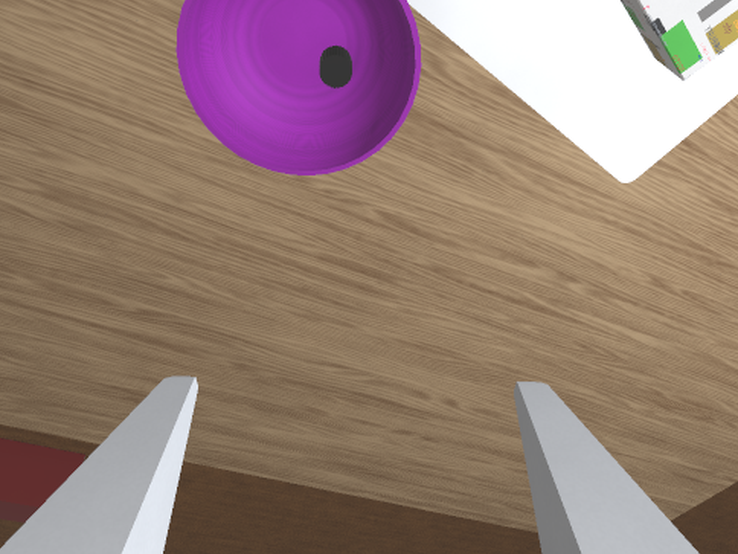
Input: what's the real distance the cap at (336,66) to the bowl at (276,61)
Use m. No need to be exact.
Output: Somewhere around 0.04 m.
Input: Find the depth of pixel (479,338). Use m. No need to be exact.
Output: Depth: 0.48 m.
Input: Quick one: depth of the cap at (336,66) (m)? No need to be exact.
Output: The depth is 0.30 m.
Input: does pixel (526,69) sit closer to the lens than pixel (339,229) does
Yes or no?
Output: yes
